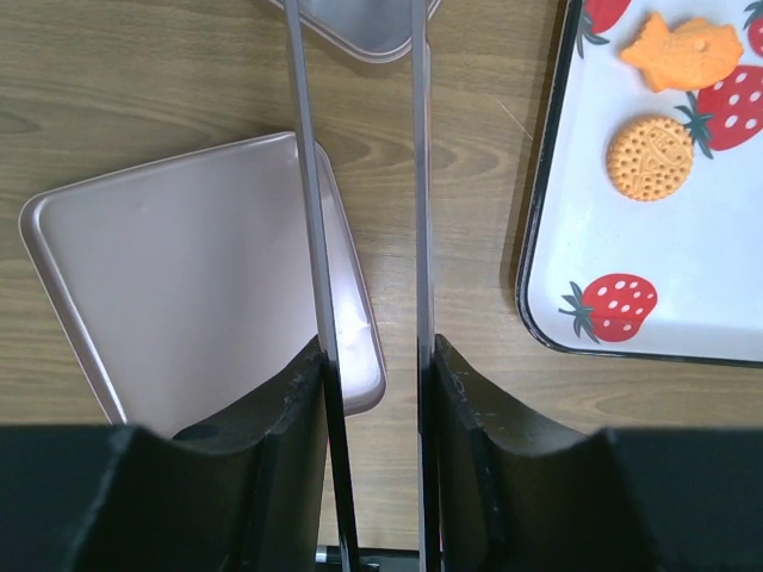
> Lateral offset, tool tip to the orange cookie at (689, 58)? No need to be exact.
Roughly 17cm to the right for the orange cookie at (689, 58).
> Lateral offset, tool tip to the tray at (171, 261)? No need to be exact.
Roughly 13cm to the left for the tray at (171, 261).
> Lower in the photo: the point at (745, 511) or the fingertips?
The point at (745, 511) is lower in the photo.
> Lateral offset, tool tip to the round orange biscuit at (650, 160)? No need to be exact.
Roughly 16cm to the right for the round orange biscuit at (650, 160).
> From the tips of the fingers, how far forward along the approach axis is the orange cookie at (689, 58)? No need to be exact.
17cm.
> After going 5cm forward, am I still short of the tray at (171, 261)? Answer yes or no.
Yes
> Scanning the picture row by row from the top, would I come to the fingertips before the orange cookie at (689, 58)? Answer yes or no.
No.
